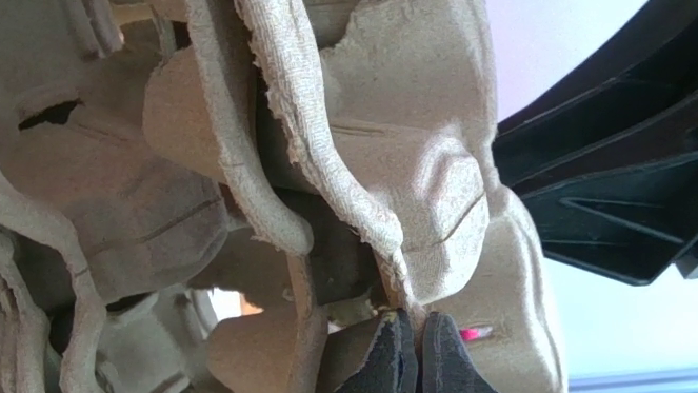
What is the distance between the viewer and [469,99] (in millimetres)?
165

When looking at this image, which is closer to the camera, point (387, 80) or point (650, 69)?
point (387, 80)

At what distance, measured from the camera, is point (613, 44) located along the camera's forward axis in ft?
0.743

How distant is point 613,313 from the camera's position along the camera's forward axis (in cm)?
80.1

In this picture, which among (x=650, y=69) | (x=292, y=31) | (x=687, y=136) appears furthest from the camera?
(x=650, y=69)

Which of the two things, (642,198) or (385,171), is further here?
(642,198)

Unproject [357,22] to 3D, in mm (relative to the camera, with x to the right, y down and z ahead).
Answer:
(3, -41, 167)

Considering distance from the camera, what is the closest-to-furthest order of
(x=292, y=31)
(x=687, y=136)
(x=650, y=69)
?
(x=292, y=31) → (x=687, y=136) → (x=650, y=69)

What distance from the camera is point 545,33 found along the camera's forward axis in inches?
24.07

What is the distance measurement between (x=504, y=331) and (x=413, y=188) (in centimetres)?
5.4

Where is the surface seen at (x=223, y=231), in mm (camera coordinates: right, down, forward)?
(-36, 10, 204)

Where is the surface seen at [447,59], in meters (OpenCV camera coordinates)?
(0.024, -0.032, 0.164)

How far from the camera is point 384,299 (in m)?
0.150

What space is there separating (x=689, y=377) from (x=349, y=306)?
0.825 meters

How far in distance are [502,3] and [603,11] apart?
89mm

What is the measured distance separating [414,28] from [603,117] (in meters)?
0.097

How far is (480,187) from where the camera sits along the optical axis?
0.161 meters

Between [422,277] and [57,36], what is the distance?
0.437 ft

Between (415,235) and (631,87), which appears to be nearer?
(415,235)

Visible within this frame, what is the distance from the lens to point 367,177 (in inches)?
5.85

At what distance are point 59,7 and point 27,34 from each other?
0.012 m

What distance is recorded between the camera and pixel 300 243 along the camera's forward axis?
0.448ft

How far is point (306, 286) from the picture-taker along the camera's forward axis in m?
0.146
